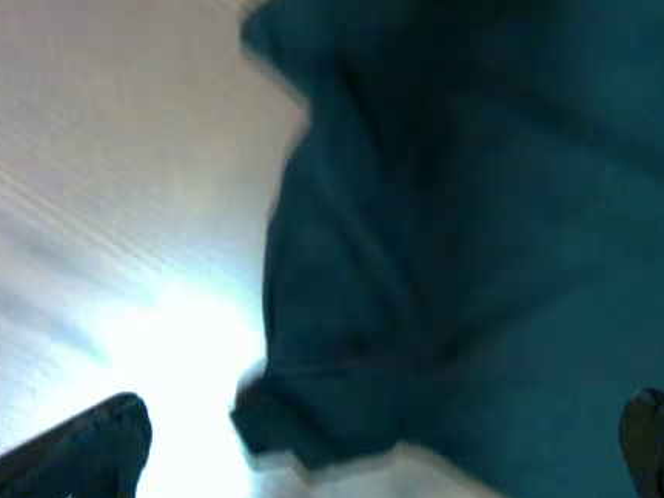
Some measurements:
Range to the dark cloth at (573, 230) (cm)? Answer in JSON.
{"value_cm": 37.1}
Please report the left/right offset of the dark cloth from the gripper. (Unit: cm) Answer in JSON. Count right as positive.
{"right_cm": 13.9}
